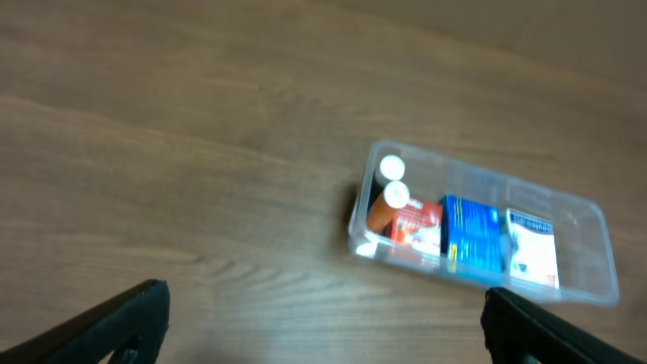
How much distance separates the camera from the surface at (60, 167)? approx. 417 millimeters
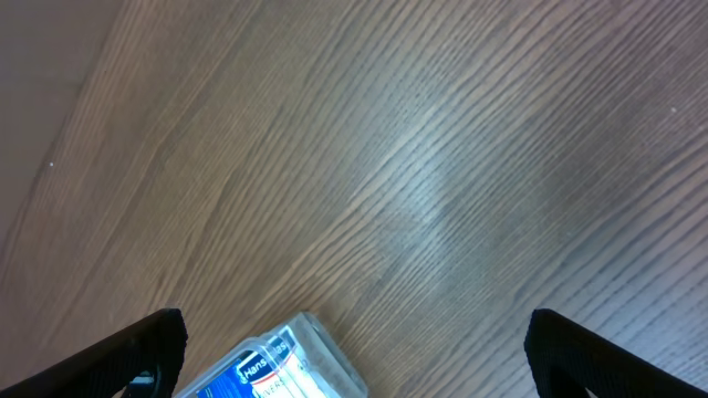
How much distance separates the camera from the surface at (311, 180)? approx. 368 millimeters
